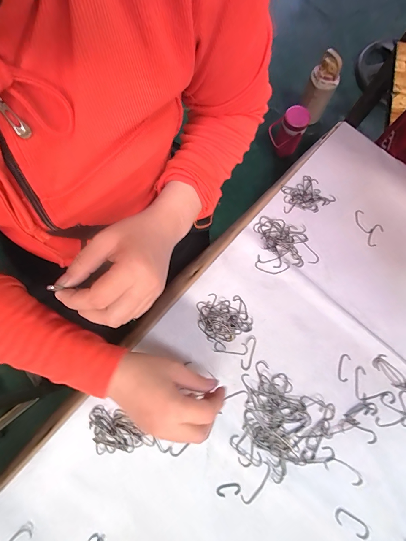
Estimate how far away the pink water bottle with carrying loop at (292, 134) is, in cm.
121.1
